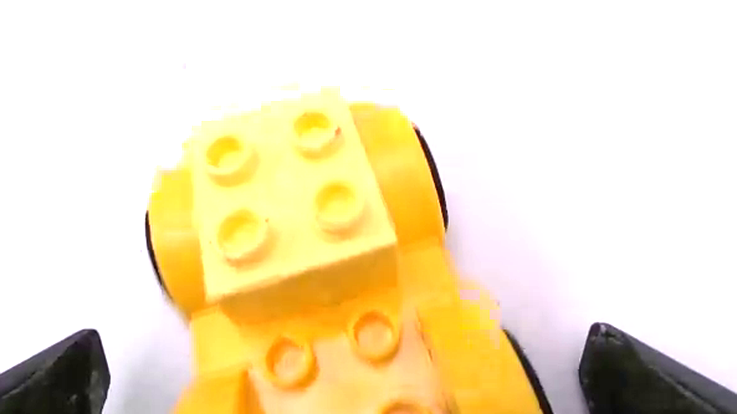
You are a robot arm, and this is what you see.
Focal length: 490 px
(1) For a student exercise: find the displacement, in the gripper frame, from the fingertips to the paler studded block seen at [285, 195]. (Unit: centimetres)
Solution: I'd say 1.0 cm left, 3.3 cm up and 0.4 cm forward.
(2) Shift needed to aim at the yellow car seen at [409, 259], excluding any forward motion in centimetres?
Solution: Roughly 1.2 cm right and 1.8 cm up.
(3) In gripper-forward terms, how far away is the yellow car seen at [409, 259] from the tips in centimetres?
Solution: Around 0.7 cm forward.
